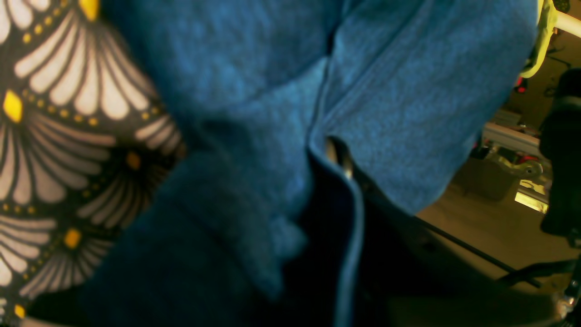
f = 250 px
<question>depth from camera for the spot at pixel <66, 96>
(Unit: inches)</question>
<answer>2.0 inches</answer>
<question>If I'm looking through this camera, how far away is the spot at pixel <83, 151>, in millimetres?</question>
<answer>57 millimetres</answer>
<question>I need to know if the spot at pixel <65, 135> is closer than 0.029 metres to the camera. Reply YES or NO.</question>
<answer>NO</answer>
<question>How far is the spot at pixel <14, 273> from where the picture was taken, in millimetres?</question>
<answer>56 millimetres</answer>
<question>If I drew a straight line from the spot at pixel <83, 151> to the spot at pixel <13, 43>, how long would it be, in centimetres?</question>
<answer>2.4 centimetres</answer>
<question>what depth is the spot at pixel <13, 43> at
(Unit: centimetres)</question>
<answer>4.1 centimetres</answer>
